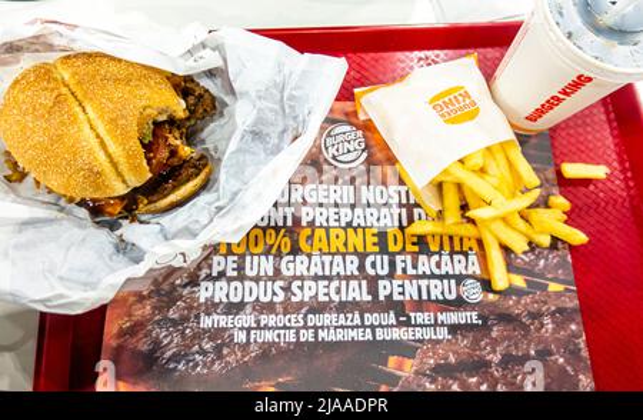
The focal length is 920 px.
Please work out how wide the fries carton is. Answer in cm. 9.8 cm.
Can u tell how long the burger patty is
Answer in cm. 10.6 cm.
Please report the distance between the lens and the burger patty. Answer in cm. 61.3 cm.
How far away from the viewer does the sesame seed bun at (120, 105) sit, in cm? 58.9 cm.
